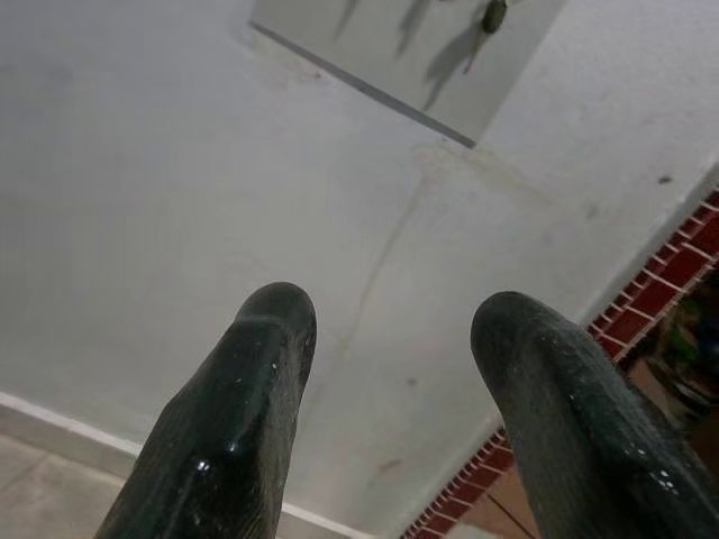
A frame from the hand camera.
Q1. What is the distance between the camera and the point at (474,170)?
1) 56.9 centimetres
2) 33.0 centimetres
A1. 1

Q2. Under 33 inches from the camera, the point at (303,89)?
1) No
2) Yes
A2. 2

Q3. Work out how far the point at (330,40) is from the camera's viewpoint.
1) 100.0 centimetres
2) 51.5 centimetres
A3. 2

